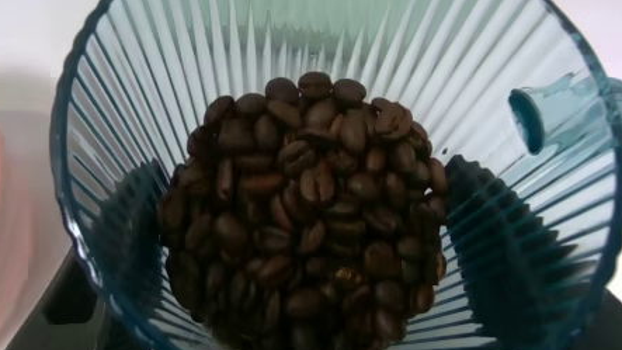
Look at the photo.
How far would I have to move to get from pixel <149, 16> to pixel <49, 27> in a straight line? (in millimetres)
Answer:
I'd say 223mm.
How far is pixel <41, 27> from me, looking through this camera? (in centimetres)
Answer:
The camera is 27cm from pixel <41, 27>.
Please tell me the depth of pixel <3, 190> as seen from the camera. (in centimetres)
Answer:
Looks like 14cm.
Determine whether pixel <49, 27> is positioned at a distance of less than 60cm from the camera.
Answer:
Yes.
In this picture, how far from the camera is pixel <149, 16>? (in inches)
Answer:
Roughly 4in from the viewpoint.
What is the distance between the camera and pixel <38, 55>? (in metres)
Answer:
Its depth is about 0.26m.
